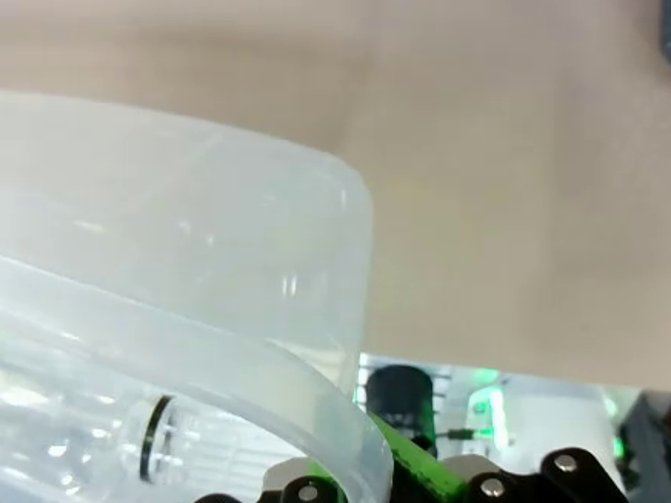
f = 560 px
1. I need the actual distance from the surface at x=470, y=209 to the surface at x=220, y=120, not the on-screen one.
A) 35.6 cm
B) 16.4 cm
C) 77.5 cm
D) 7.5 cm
B) 16.4 cm
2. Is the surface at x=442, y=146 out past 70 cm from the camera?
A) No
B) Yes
A) No
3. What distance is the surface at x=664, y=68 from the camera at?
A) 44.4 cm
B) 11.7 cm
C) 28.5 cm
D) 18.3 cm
C) 28.5 cm
